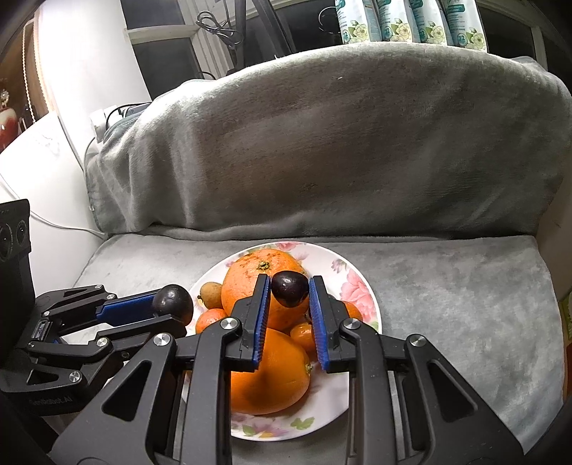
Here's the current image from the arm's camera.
The point at [219, 47] has a depth from the camera of 733 millimetres.
The camera depth at the point at [324, 165] is 197 millimetres.
The point at [460, 154] has a depth from the camera of 140 millimetres.
Along the camera's viewing axis, the point at [437, 292] is 157 millimetres out.
